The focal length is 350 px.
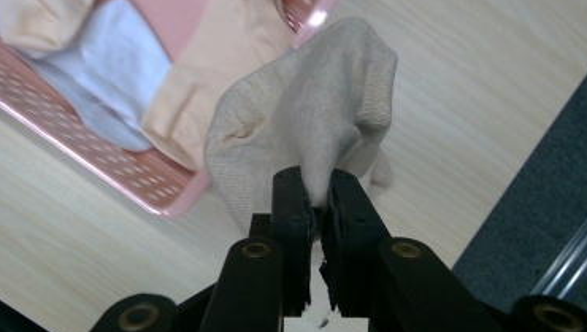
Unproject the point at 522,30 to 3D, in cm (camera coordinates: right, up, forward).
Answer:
(21.2, 12.5, 32.8)

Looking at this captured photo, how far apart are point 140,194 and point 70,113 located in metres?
0.121

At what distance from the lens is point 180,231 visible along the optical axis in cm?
31.6

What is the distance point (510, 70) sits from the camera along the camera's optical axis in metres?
0.328

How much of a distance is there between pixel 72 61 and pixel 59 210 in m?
0.137

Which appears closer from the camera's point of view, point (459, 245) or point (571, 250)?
point (459, 245)

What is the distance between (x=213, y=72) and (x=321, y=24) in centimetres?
11.6

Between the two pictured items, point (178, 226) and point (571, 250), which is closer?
point (178, 226)

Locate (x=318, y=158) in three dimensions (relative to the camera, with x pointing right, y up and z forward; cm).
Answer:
(0.7, 0.2, 10.4)

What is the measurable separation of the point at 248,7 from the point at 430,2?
0.167m

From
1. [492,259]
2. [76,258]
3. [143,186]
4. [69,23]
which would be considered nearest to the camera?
[143,186]

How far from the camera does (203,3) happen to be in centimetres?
30.7

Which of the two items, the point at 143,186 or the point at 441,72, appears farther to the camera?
the point at 441,72

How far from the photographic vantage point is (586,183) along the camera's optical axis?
108.0cm

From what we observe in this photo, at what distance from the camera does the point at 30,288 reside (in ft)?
1.030

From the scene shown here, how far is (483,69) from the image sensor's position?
0.326m

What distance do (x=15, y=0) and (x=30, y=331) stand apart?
0.306 metres

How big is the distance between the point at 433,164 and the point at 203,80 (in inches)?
8.80

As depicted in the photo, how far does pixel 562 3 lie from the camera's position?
329 mm

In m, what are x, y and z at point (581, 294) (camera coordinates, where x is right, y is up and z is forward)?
(0.908, -0.406, 1.104)

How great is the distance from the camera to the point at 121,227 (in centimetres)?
31.5

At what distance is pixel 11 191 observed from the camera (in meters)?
0.311

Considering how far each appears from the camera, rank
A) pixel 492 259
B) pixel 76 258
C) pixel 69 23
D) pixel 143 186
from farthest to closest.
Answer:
pixel 492 259
pixel 76 258
pixel 69 23
pixel 143 186
